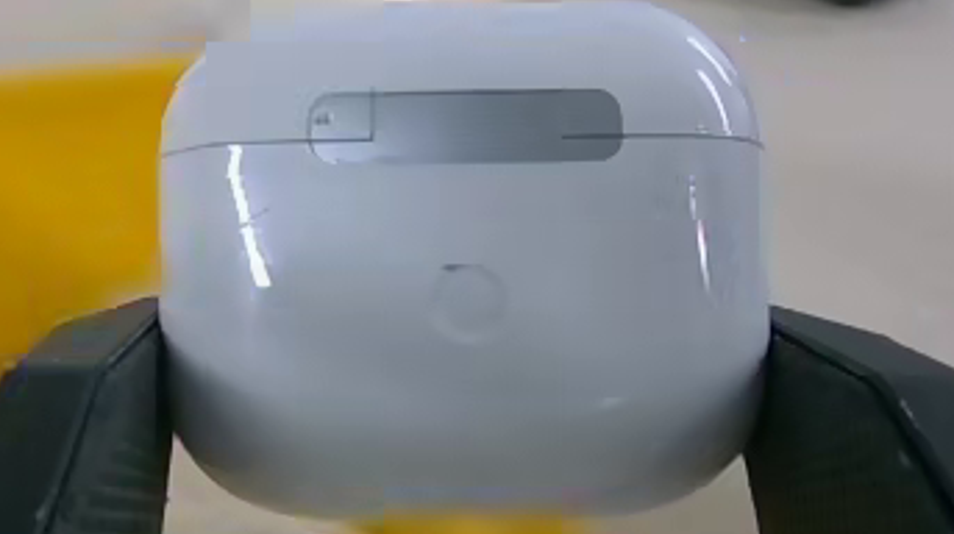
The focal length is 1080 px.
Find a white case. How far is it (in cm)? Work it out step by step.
Pixel: (468, 285)
Opposite edges: (164, 265), (762, 251)
Size in pixels = sqrt((762 - 164)^2 + (265 - 251)^2) = 598 px
True size: about 5.1 cm
Distance from the camera = focal length * true size / size in pixels = 1080 * 5.1 / 598 = 9.2 cm
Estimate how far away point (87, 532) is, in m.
0.070
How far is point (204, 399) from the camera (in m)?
0.093
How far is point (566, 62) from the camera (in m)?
0.092
